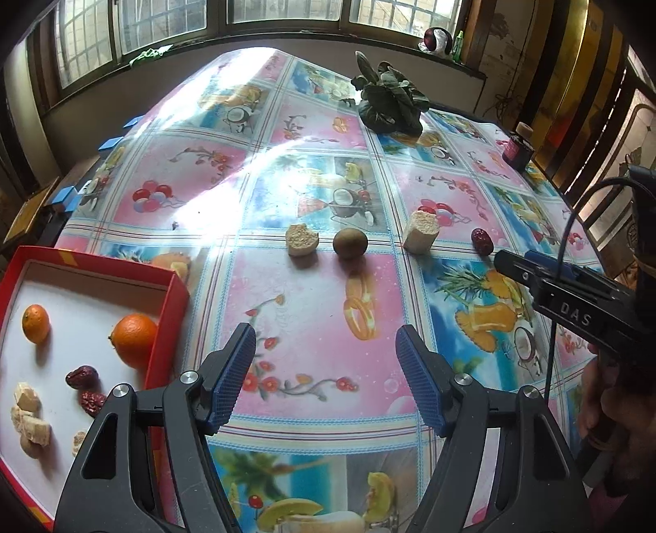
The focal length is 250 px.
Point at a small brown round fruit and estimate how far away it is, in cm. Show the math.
Pixel: (349, 243)
Endpoints: (333, 243), (367, 243)
Apparent size = 367 - 333 = 34 px
True size ≈ 2.6 cm
Depth = focal length · true size / apparent size = 250 · 2.6 / 34 = 19.1 cm
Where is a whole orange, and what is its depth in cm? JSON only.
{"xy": [133, 335], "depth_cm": 11.0}
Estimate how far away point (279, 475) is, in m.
0.107
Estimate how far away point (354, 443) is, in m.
0.122
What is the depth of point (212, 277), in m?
0.177
